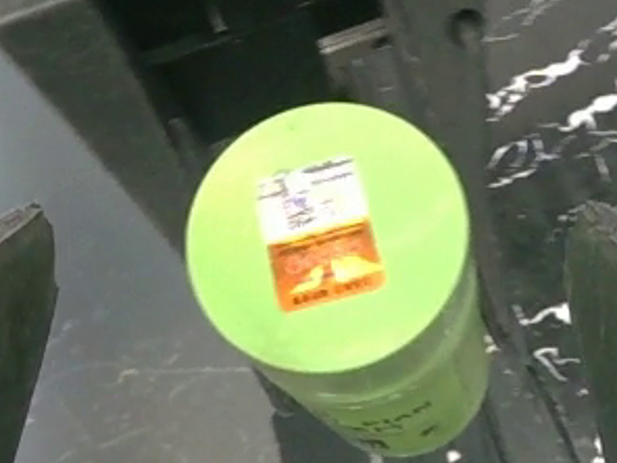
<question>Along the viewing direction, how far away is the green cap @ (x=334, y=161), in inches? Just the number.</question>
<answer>6.4</answer>
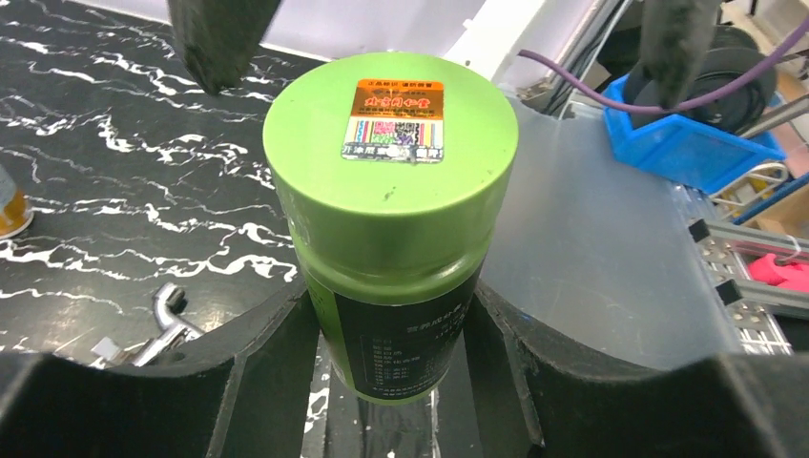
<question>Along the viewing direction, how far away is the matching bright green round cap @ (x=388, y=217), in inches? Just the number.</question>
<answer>2.6</answer>
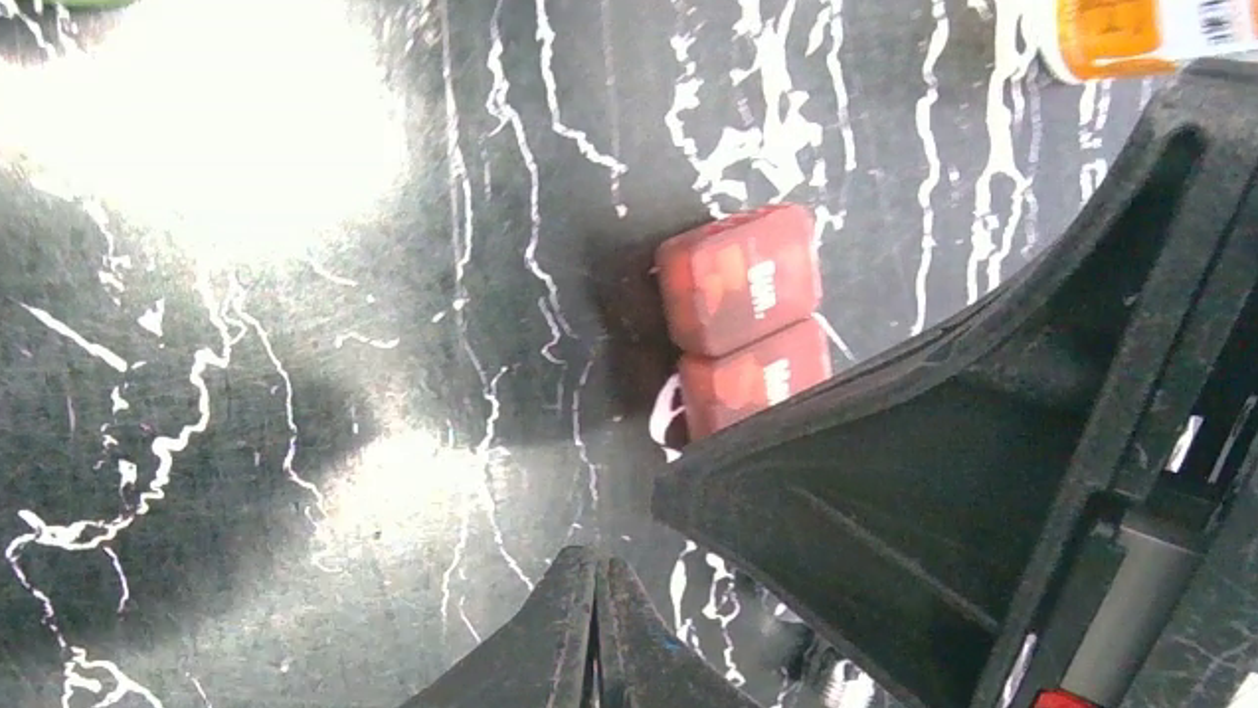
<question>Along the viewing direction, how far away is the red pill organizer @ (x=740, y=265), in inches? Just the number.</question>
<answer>8.0</answer>
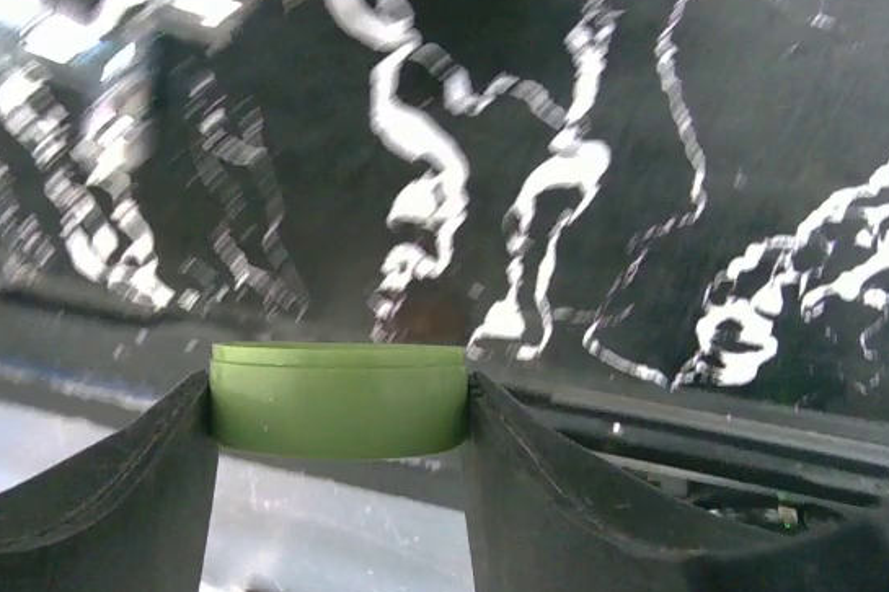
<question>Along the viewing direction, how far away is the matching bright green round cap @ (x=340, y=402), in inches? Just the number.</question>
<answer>4.5</answer>
